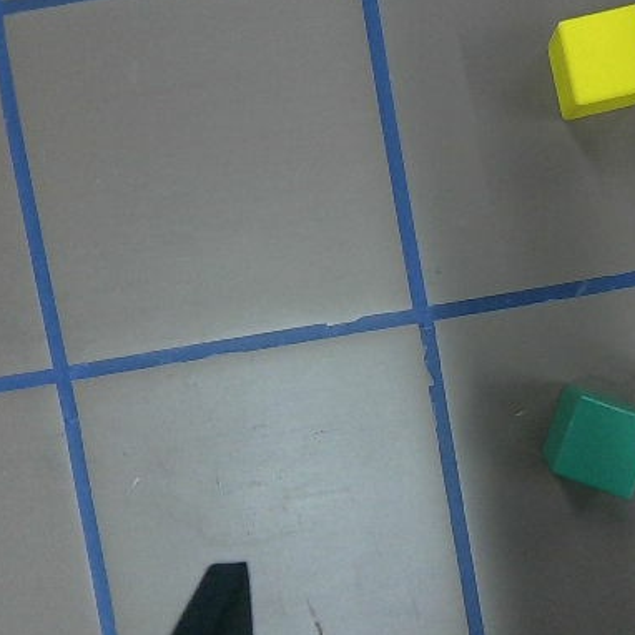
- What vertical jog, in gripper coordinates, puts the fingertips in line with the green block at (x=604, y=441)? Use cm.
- 5.7 cm down
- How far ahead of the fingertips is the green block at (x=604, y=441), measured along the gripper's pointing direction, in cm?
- about 28.3 cm
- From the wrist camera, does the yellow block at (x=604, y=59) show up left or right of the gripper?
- right
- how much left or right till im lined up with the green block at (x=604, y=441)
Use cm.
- 9.2 cm right
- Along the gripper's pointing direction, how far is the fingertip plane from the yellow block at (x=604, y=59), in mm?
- about 301 mm
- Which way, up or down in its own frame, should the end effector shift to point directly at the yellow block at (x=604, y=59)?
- up
